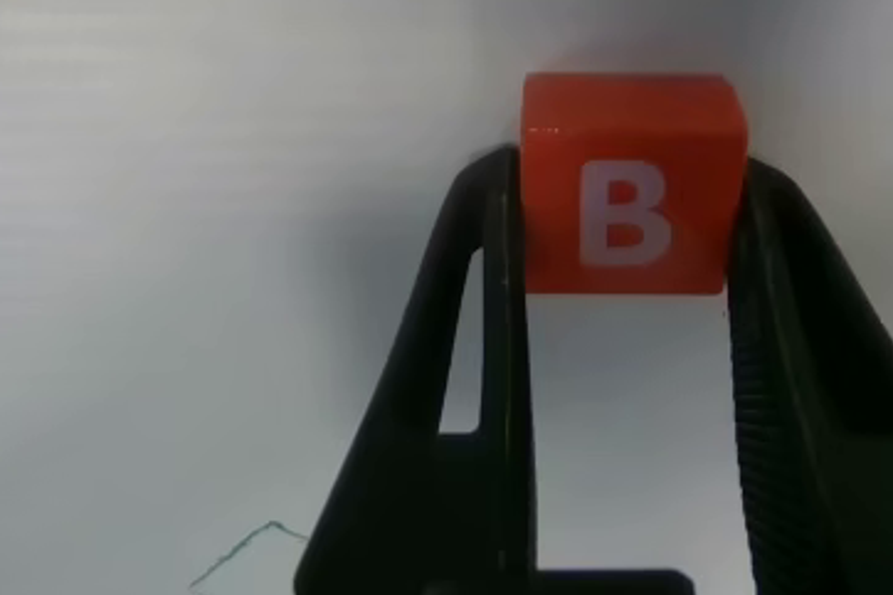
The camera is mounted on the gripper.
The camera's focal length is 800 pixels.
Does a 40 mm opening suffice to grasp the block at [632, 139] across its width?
Yes.

